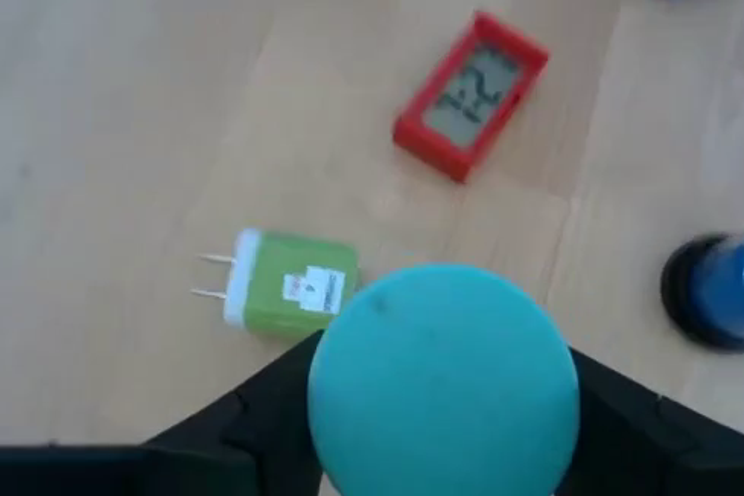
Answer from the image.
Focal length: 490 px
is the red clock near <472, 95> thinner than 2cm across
no
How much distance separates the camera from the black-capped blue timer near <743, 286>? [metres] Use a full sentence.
The camera sees the black-capped blue timer near <743, 286> at a depth of 0.161m.
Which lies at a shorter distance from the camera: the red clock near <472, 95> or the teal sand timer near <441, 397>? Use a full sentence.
Looking at the red clock near <472, 95> and the teal sand timer near <441, 397>, the camera sits closer to the teal sand timer.
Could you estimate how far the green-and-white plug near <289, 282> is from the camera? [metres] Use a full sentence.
The range from the camera to the green-and-white plug near <289, 282> is 0.151m.
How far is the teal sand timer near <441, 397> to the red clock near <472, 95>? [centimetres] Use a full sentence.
Measured in 3D, the distance from the teal sand timer near <441, 397> to the red clock near <472, 95> is 14.9cm.
